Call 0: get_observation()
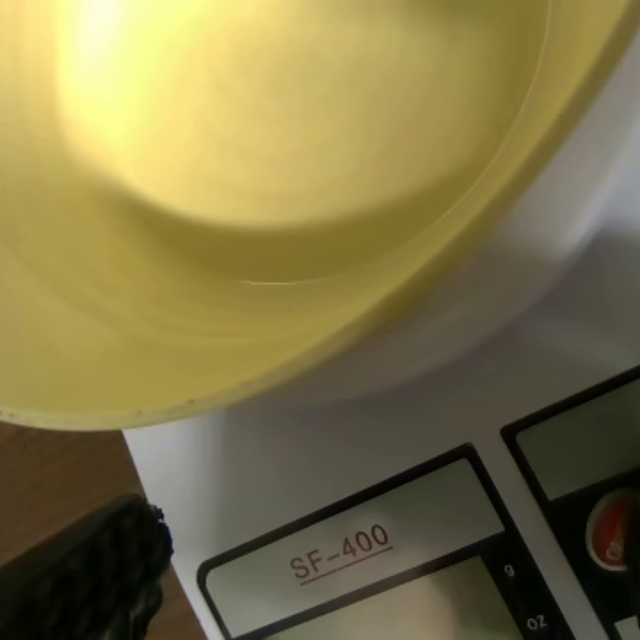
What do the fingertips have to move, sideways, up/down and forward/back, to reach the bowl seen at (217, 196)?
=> left by 1.2 inches / up by 1.9 inches / forward by 1.2 inches
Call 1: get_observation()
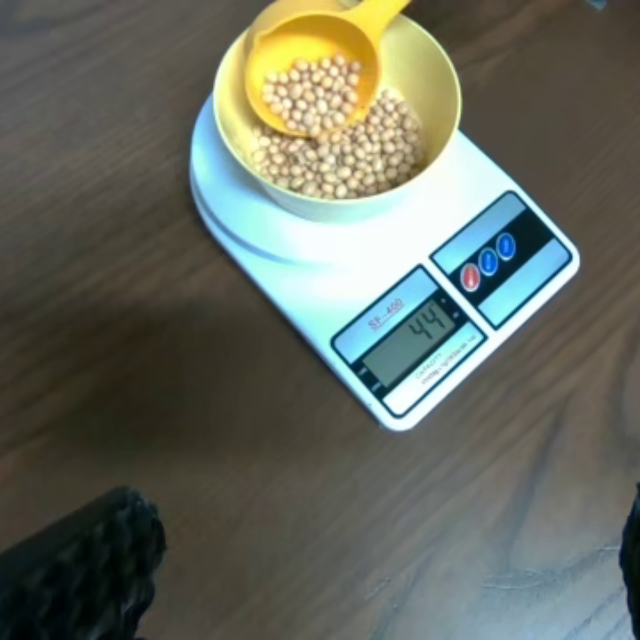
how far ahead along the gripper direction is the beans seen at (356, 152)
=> roughly 9.7 inches
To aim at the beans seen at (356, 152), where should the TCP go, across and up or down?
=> left by 0.9 inches / up by 0.6 inches
